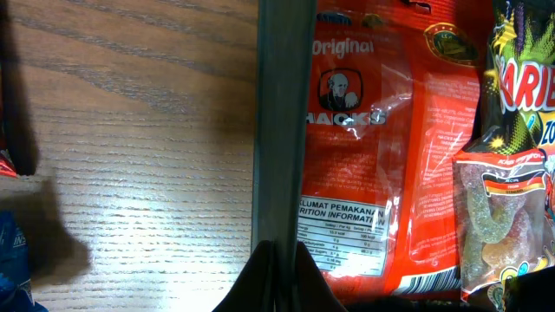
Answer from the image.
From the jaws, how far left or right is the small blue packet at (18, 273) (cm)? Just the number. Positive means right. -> -10.5
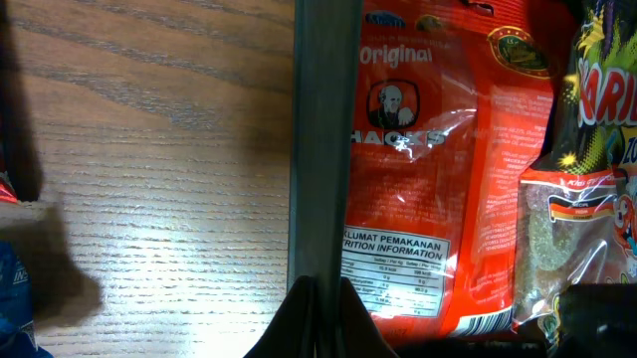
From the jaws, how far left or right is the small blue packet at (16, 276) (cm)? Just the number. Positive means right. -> -10.7
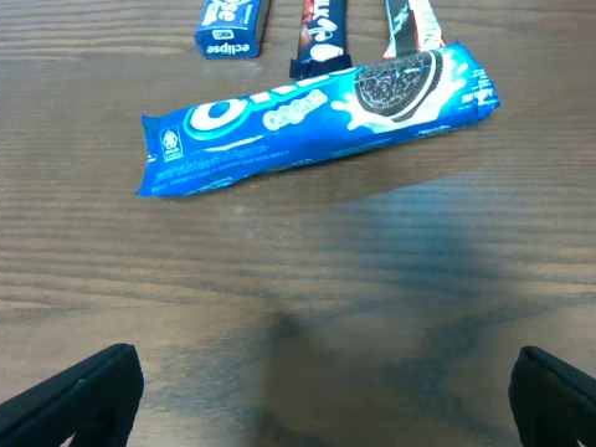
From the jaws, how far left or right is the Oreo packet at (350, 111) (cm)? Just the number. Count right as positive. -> 1.4
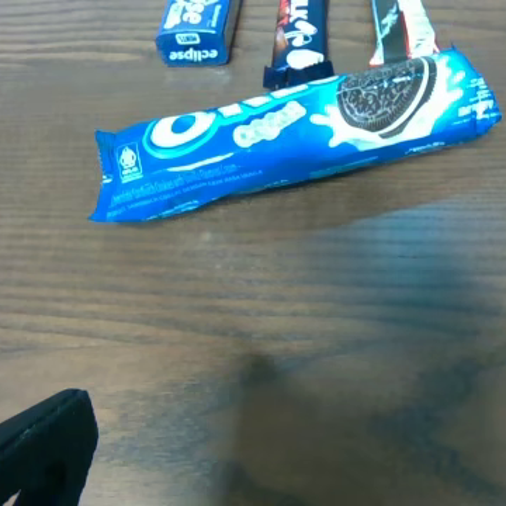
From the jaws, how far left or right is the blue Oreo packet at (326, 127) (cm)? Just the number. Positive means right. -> 1.2
